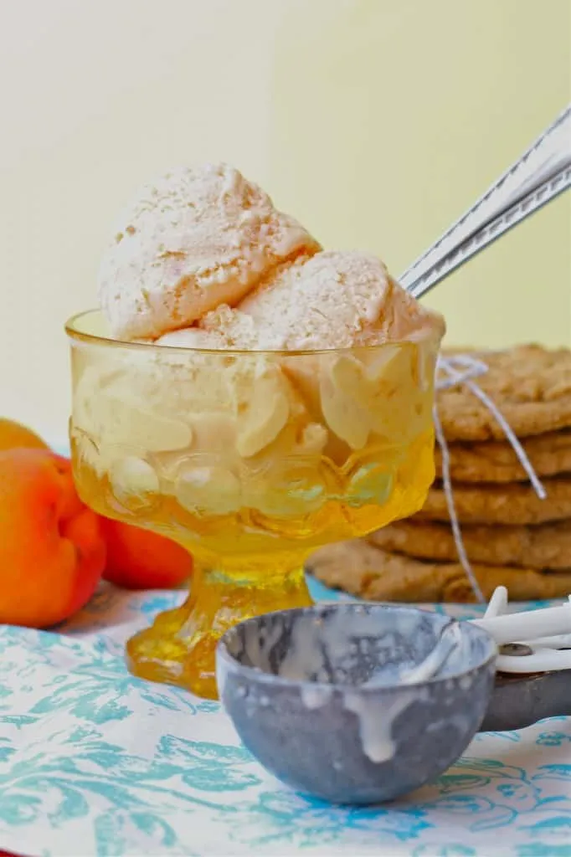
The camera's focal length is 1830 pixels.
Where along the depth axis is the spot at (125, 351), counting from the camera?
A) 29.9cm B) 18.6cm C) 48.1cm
C
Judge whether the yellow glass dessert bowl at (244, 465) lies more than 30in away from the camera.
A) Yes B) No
B
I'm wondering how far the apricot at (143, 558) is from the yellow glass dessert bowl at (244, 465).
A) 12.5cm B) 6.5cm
A
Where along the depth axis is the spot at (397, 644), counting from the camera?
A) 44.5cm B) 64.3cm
A
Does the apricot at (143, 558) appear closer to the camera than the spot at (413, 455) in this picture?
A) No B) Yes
A
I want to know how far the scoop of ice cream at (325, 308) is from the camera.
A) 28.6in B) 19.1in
B
